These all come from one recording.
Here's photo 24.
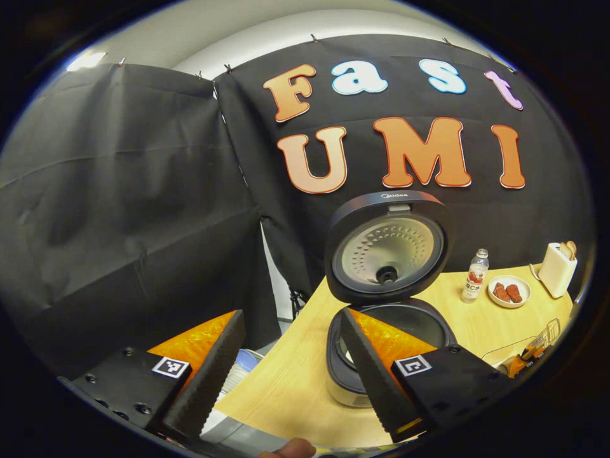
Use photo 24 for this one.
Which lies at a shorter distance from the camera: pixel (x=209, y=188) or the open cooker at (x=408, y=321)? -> the open cooker at (x=408, y=321)
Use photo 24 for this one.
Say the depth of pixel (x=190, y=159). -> 71.5 cm
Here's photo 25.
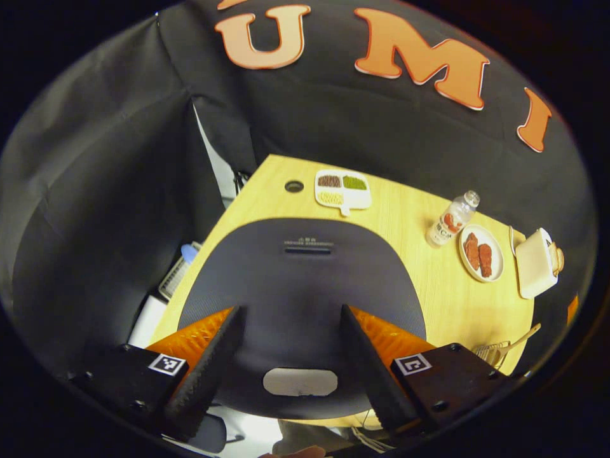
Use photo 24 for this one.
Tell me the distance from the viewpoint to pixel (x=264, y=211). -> 110.7 cm
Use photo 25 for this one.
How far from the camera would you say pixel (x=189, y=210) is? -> 100.3 cm
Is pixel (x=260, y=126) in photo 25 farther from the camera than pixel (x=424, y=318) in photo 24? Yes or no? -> yes
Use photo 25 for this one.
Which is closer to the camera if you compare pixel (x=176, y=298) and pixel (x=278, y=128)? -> pixel (x=176, y=298)
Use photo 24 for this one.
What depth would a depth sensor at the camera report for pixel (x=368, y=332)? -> 10.6 cm
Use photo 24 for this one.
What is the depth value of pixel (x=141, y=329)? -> 41.4 cm
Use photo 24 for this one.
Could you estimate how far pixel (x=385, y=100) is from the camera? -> 60.4 cm
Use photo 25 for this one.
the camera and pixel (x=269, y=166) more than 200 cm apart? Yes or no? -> no
